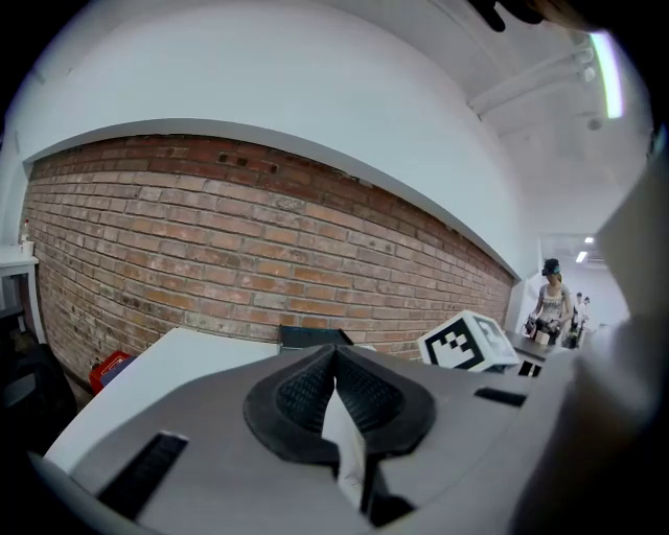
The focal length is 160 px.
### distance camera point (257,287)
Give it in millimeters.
516 mm

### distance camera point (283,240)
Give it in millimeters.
537 mm

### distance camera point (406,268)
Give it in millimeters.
731 mm

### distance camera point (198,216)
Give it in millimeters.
430 mm

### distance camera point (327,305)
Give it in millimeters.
607 mm

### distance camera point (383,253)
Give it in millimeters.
679 mm

